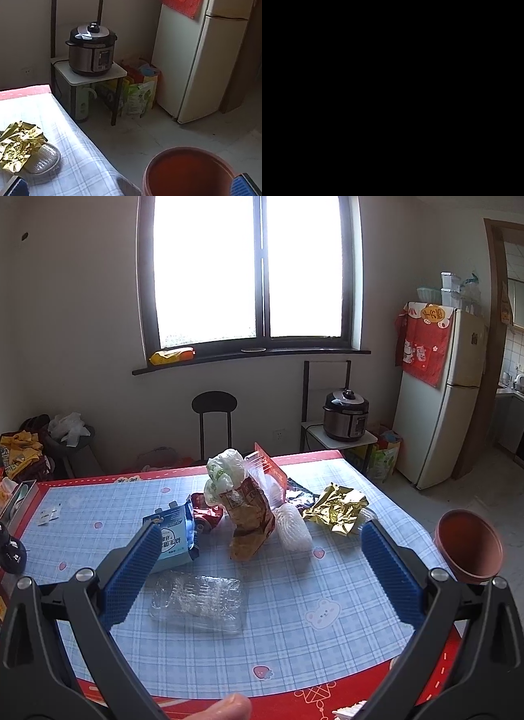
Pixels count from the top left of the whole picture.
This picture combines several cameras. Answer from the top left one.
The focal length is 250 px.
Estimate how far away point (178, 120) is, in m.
1.87
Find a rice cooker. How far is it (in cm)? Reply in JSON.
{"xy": [93, 48], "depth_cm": 134.1}
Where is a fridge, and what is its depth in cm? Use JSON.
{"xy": [205, 46], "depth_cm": 151.7}
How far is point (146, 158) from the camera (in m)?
1.56
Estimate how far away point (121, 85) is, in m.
1.63
